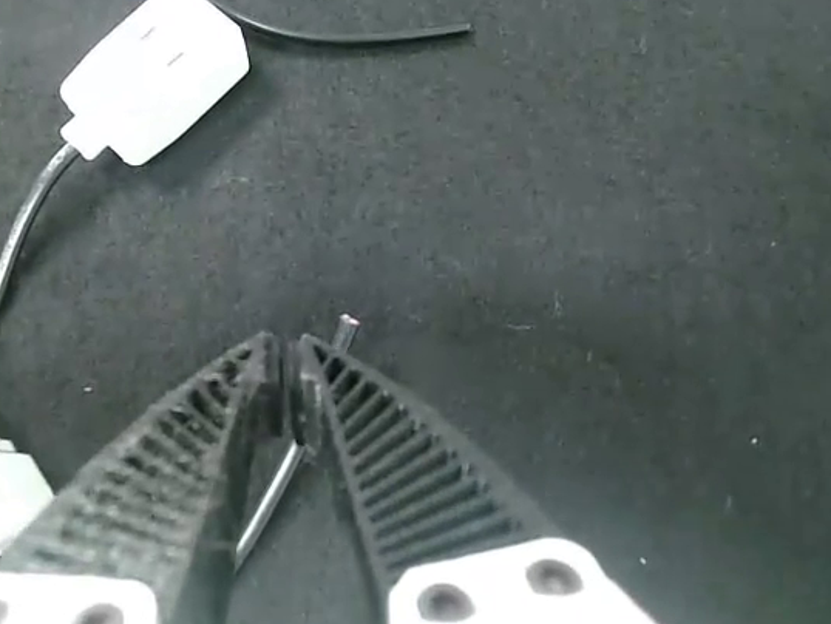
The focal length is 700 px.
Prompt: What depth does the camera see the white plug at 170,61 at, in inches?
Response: The white plug at 170,61 sits about 7.7 in away.

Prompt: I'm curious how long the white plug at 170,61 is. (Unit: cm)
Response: It comes to about 5.6 cm.

